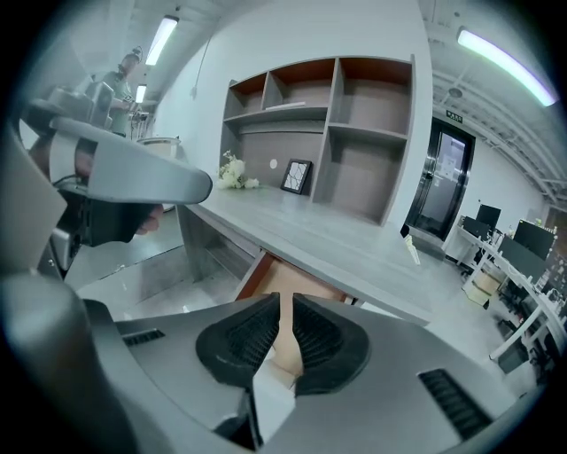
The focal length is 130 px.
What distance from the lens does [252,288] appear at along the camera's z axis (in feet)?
0.937

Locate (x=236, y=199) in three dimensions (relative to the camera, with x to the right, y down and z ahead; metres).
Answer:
(-0.148, -0.082, 0.378)

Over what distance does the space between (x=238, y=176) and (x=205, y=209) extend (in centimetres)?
26.6

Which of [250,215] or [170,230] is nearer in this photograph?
[250,215]

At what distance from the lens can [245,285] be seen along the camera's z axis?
0.257 m

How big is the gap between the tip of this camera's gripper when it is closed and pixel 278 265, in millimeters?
209

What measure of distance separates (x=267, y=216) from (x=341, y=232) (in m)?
0.165

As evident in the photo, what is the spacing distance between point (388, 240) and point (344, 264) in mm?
200

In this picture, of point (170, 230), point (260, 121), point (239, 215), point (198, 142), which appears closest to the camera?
point (239, 215)

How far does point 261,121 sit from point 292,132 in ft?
0.663

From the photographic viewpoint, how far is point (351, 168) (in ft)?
1.573

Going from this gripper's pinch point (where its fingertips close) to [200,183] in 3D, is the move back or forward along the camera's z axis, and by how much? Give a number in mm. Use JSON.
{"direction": "back", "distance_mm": 25}

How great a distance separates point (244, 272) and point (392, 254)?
691 millimetres

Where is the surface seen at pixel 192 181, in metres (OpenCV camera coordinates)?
(-0.062, -0.031, 0.075)

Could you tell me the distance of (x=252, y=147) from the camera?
0.720m

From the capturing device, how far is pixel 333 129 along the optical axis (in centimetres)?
38.8

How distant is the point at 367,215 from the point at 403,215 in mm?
149

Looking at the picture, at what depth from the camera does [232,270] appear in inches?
28.19

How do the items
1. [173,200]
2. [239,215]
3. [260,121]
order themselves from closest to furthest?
[173,200], [239,215], [260,121]

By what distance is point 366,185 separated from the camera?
0.468 metres

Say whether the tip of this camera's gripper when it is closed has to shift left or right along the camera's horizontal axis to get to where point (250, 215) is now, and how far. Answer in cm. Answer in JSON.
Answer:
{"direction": "left", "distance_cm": 7.2}

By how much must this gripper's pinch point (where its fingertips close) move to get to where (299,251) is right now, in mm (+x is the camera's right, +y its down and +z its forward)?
(27, -18, 86)

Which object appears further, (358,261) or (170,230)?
(170,230)

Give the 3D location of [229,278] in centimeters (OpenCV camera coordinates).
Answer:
(-42.2, 37.8, 91.0)

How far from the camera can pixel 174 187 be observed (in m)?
0.067

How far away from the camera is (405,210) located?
41.2 cm

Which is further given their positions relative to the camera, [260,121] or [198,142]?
[198,142]
